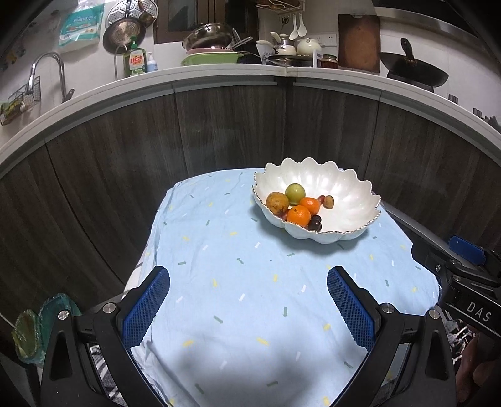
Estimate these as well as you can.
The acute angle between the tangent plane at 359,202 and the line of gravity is 40°.
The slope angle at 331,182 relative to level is 48°.
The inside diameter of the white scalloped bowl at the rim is 26.9 cm.
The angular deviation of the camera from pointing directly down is 54°.
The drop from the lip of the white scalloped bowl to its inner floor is 5.8 cm.
